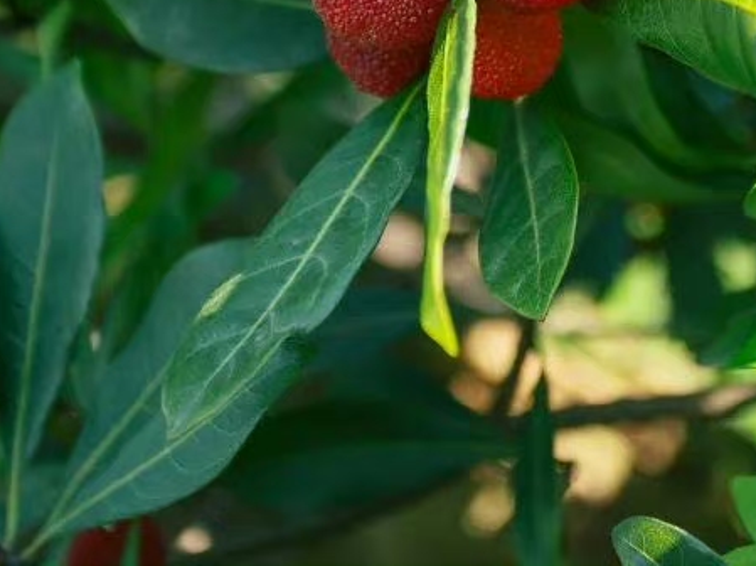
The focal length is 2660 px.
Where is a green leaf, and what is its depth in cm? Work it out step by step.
Pixel: (41, 258)
Opposite edges: (12, 534), (63, 68)
Size in the image = sqrt((63 - 12)^2 + (534 - 68)^2) = 469 px
Actual size ≈ 8.4 cm
Distance = focal length * actual size / size in the image = 2660 * 8.4 / 469 = 47.6 cm
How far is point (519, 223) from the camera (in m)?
0.404
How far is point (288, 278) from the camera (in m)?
0.392
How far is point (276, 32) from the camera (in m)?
0.455
